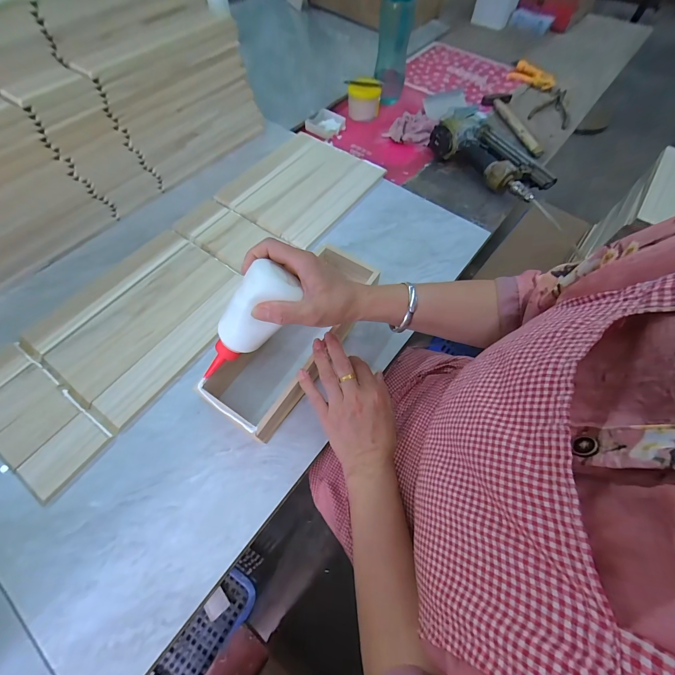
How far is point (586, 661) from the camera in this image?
112 mm

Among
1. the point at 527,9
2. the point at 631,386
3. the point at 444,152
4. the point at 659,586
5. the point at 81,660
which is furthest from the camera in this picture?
the point at 527,9

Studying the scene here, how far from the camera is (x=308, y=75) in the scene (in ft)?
2.583

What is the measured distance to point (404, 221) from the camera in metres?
0.582

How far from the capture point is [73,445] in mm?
377

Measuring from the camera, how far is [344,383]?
0.352 meters

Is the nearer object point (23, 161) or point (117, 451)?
point (117, 451)

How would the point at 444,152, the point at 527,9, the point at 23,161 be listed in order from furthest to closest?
the point at 527,9 > the point at 444,152 > the point at 23,161

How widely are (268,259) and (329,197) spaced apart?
0.341 meters

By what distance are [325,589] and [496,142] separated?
4.039ft

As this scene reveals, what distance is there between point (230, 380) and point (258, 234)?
281 millimetres

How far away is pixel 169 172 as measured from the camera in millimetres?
586

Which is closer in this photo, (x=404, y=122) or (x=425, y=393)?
(x=425, y=393)

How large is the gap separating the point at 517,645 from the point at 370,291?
28.2cm

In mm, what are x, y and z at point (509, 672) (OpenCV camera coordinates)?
(73, 142, 129)

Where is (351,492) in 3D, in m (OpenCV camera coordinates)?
(0.015, 0.163, 0.322)

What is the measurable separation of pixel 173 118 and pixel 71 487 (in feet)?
1.976

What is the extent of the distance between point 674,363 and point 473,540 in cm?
13.9

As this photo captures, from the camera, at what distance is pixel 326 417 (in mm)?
353

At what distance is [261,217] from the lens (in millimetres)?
564

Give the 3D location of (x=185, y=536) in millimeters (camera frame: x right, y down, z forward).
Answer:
(-170, 223, 342)

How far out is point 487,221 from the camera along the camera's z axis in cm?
59.6

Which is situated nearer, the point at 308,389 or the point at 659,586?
the point at 659,586
